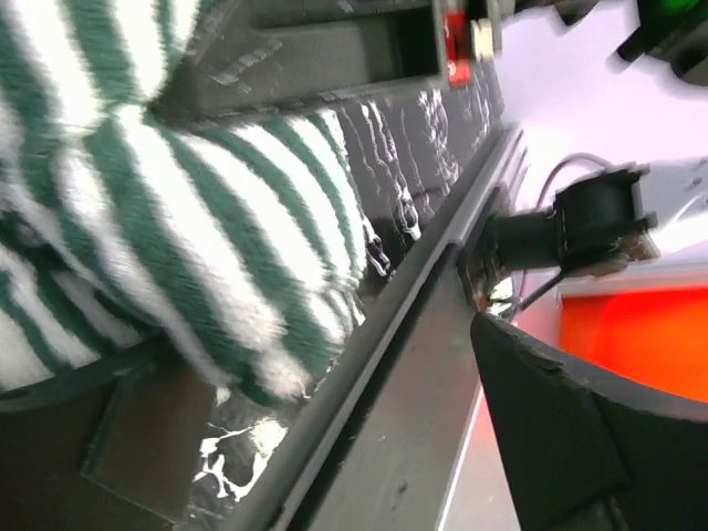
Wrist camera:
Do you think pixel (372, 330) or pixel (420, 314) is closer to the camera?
pixel (372, 330)
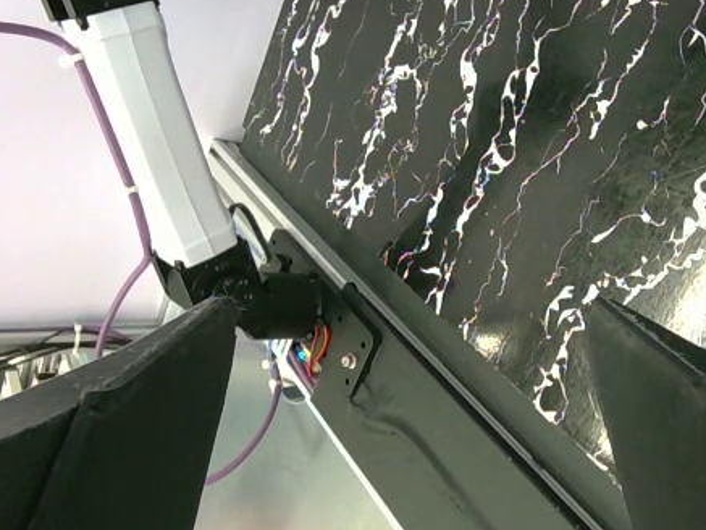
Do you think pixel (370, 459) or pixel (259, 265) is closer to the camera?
pixel (370, 459)
